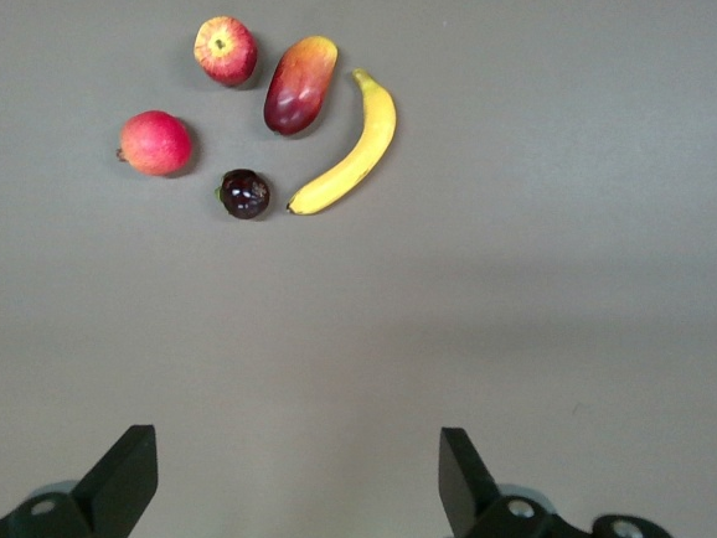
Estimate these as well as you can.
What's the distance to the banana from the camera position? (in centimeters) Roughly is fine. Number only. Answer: 58
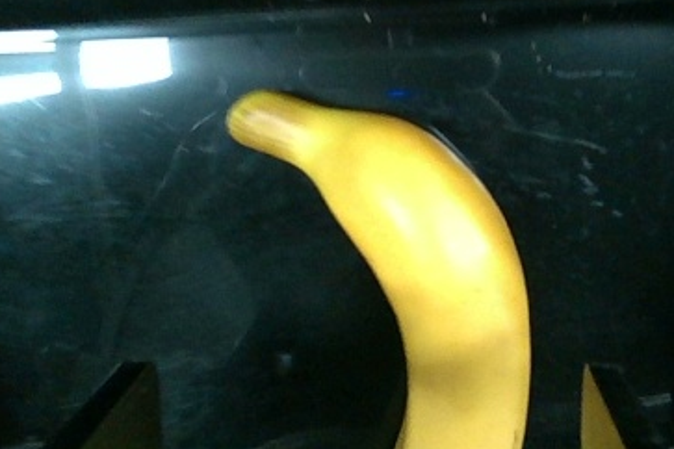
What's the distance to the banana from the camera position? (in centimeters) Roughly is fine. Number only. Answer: 19
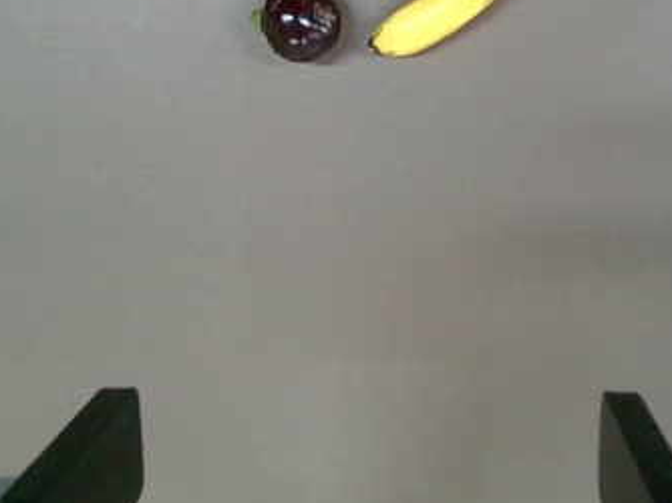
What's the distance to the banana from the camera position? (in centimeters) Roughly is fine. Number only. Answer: 58
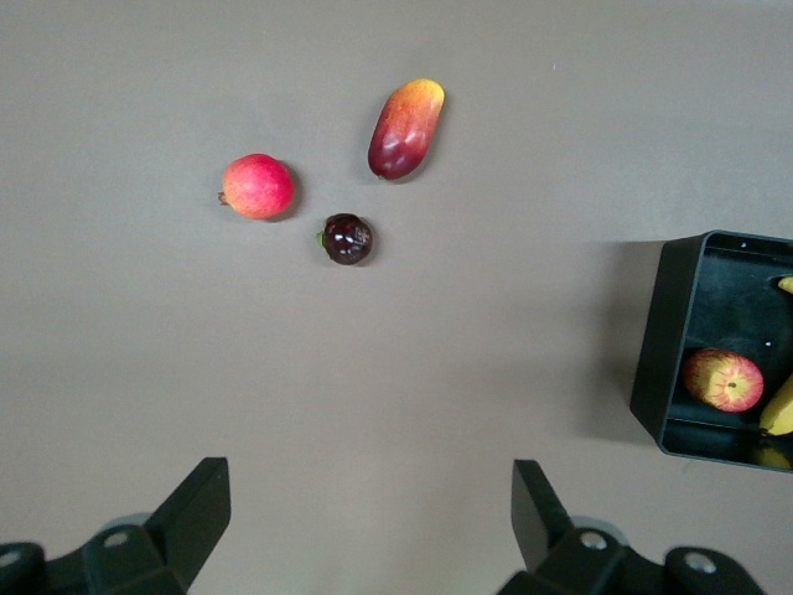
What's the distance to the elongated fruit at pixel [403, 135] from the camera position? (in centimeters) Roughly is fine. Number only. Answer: 53
